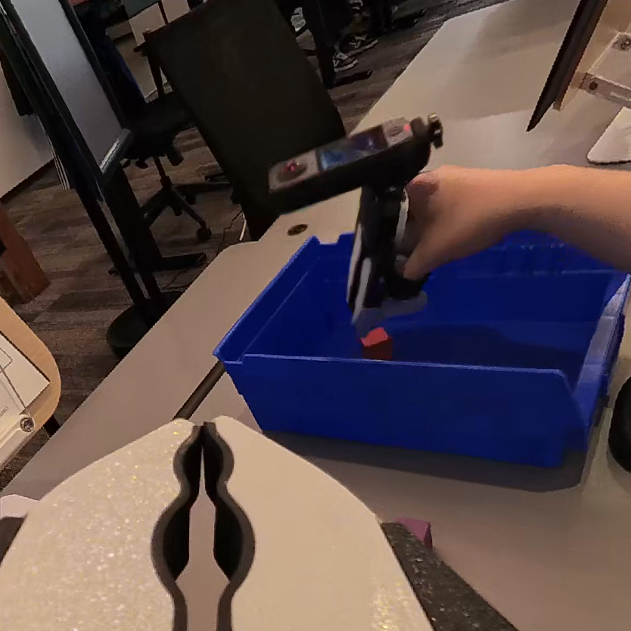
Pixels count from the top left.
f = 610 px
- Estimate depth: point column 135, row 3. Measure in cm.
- 246.7 cm
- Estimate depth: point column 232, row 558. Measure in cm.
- 9.3 cm
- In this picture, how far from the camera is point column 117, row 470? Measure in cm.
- 9.9 cm
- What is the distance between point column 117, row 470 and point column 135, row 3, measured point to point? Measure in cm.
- 269.1 cm
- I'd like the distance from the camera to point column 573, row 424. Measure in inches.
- 17.4 in
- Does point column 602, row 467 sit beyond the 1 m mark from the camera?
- nope
